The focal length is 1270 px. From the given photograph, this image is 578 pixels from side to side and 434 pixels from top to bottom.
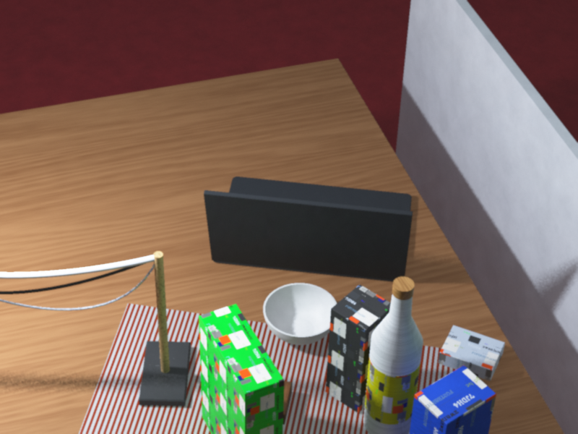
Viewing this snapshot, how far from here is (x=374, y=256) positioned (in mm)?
2160

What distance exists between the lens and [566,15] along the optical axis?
4.42 metres

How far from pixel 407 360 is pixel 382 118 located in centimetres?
218.4

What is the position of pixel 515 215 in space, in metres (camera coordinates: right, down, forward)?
(0.426, -0.003, 2.398)

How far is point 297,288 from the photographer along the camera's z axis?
214.4 centimetres

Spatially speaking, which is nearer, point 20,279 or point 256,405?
point 256,405

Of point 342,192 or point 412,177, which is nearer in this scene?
point 342,192

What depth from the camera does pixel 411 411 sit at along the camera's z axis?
193.5 cm

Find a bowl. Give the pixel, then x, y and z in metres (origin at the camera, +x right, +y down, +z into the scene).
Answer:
(299, 312), at (0.018, 0.161, 2.150)

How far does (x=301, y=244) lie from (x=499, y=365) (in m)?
0.39

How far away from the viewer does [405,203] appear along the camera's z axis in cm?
236.2

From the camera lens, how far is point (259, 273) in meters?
2.23

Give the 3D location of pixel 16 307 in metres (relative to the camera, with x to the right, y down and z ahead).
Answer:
(-0.461, 0.152, 2.157)

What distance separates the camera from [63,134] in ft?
8.24

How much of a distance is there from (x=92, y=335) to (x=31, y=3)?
8.329 ft

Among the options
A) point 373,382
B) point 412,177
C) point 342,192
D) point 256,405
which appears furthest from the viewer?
point 412,177

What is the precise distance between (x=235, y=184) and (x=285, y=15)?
6.858 feet

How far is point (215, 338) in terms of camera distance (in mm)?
1801
